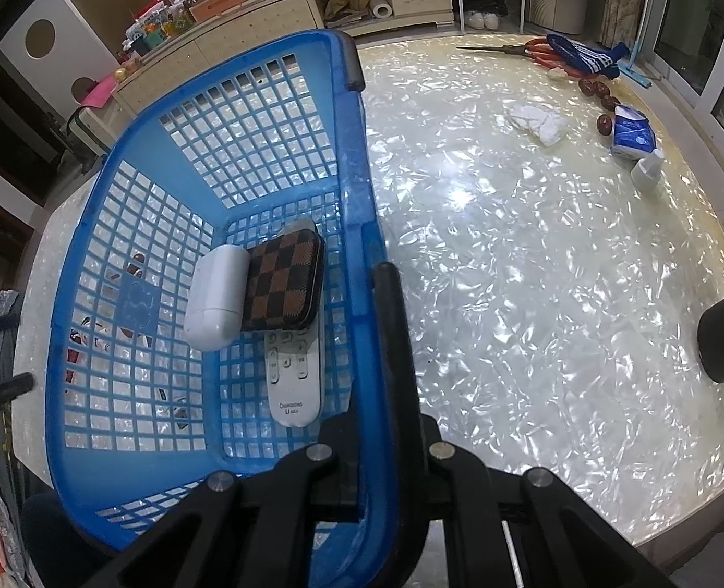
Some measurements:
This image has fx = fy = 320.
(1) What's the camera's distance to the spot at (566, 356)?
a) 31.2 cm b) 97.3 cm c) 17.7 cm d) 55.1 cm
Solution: c
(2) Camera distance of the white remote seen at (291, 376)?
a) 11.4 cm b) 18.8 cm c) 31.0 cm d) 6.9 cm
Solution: b
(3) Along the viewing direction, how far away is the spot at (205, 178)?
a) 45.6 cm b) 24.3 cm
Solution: b
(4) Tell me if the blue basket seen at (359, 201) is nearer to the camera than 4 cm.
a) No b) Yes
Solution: a
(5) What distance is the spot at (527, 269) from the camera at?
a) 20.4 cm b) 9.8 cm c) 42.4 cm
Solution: a
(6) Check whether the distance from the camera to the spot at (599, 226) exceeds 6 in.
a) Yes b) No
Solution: a
